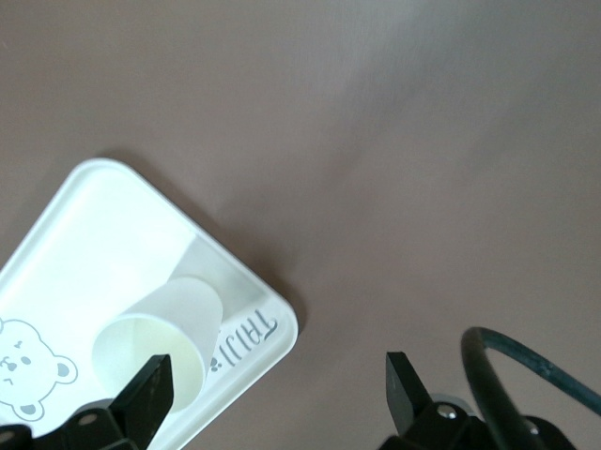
Prompt: Is the cup located at (176, 321) on the gripper's right or left side?
[a] left
[b] right
Response: a

Prompt: Is the tray located at (109, 239) on the gripper's right or left side?
[a] left
[b] right
Response: a

Prompt: Tell me the along-axis distance from the gripper's tips to the cup located at (176, 321).
[a] 3.6 cm
[b] 2.1 cm
[c] 1.2 cm
[d] 6.2 cm
Response: d

Prompt: remaining gripper advance to the tray located at (109, 239)?
[a] 13.6 cm
[b] 55.6 cm
[c] 21.7 cm
[d] 34.8 cm
Response: a

Prompt: in my own camera frame should I move up or down so I'm pointing straight at the tray located at (109, 239)
[a] down
[b] up
Response: b

